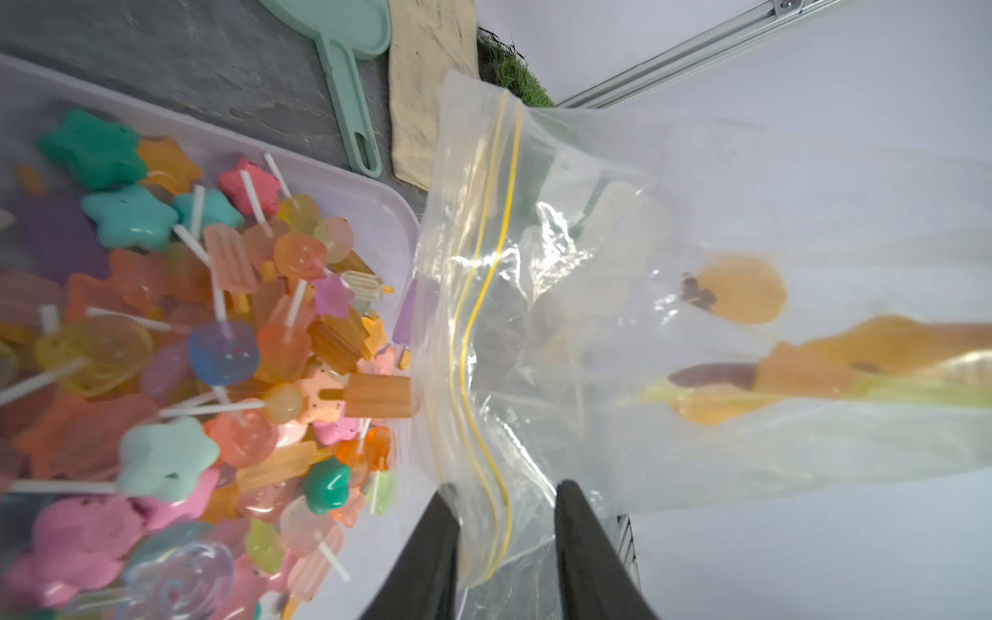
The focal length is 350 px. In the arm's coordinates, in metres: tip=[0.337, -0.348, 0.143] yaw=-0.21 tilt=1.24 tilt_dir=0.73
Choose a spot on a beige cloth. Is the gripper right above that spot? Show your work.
Beige cloth: pixel (432, 46)
Where the gripper would land: (275, 490)
Error right in the picture: about 0.049 m
Error up in the picture: about 0.325 m
Picture right, in the arm's axes = (cos(yaw), sin(yaw)) = (cos(-0.21), sin(-0.21)) = (0.978, -0.208)
Picture up, in the arm's axes = (-sin(yaw), cos(yaw)) = (0.208, 0.978)
Move = error right * picture right + error up * picture up = 0.049 * (0.978, -0.208) + 0.325 * (0.208, 0.978) = (0.116, 0.308) m
New position = tip + move = (0.337, -0.348) + (0.116, 0.308) = (0.453, -0.040) m
Distance to move = sqrt(0.116^2 + 0.308^2) = 0.329 m
Lined up (within 0.02 m)? 0.329 >= 0.02, so no
